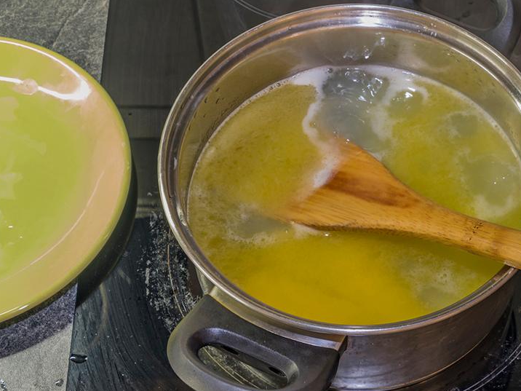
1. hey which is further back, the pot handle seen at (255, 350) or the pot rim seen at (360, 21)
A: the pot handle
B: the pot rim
B: the pot rim
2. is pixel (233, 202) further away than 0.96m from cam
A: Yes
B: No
B: No
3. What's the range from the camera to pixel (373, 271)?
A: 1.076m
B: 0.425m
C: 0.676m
C: 0.676m
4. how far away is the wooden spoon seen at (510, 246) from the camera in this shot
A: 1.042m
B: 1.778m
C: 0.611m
C: 0.611m
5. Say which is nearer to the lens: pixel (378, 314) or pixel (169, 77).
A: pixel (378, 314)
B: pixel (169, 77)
A: pixel (378, 314)
